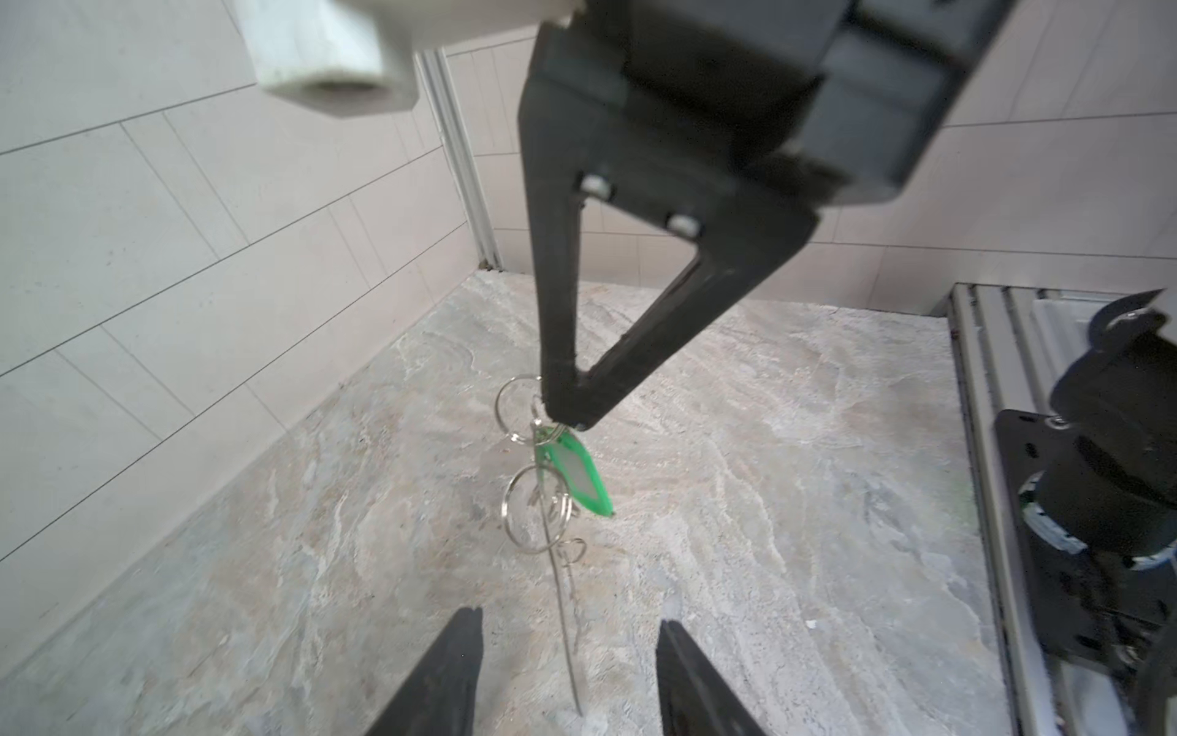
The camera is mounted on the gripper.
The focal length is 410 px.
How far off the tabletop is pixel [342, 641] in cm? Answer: 0.0
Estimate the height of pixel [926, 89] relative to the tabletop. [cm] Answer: 31.4
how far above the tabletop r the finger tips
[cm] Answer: 23.2
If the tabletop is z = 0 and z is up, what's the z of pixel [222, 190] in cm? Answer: 25.0
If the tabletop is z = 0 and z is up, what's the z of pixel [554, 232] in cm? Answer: 29.4
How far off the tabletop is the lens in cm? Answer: 33.1
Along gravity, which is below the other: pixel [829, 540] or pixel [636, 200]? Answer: pixel [829, 540]
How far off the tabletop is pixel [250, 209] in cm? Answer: 22.4
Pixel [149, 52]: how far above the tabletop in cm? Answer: 36.7
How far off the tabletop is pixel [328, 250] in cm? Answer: 14.6
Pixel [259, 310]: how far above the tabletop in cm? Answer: 12.9
